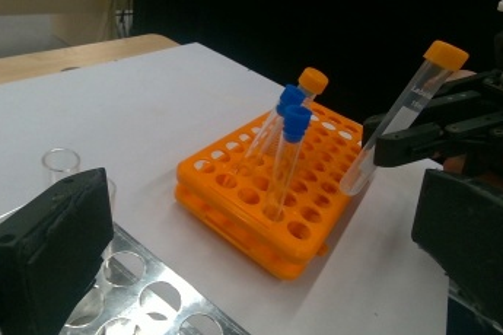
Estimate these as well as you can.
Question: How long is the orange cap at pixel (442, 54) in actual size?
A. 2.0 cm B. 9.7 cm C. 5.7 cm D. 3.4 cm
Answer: A.

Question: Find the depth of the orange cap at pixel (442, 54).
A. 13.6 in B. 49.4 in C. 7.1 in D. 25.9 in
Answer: C.

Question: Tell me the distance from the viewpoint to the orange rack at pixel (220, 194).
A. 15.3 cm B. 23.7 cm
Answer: B.

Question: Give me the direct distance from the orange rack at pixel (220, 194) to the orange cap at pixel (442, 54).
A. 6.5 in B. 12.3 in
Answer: A.

